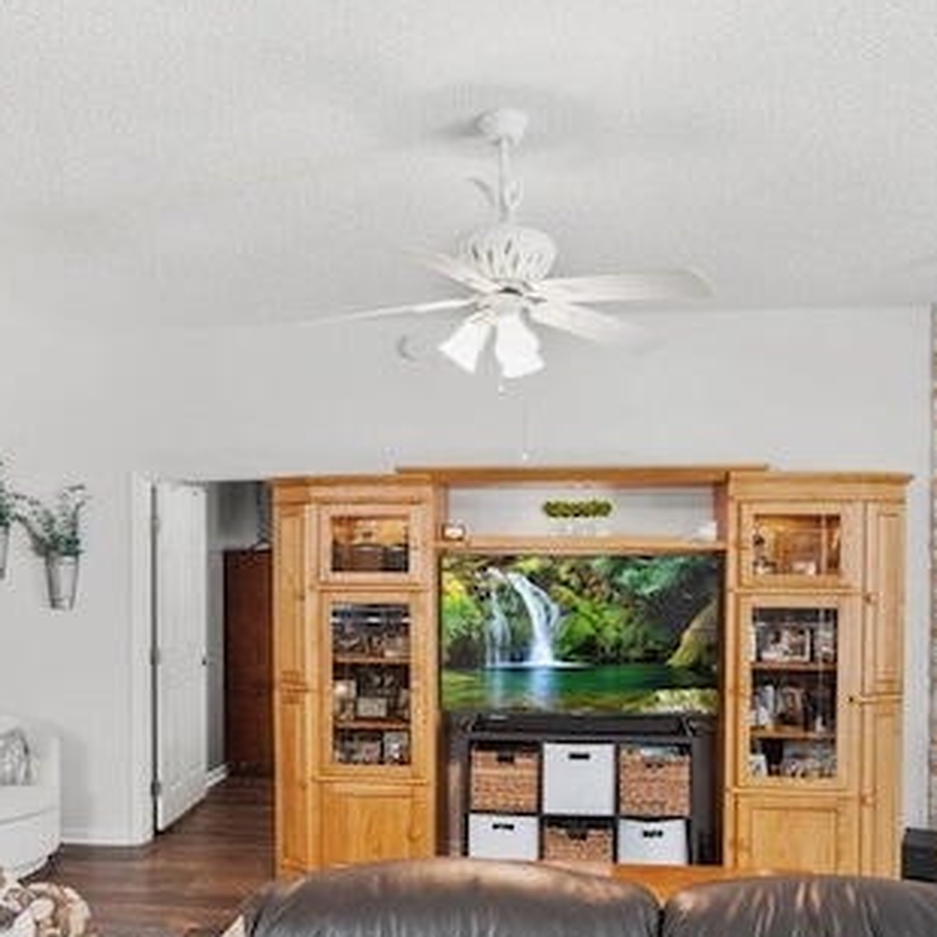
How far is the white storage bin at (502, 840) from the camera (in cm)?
459.8
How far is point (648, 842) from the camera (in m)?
4.551
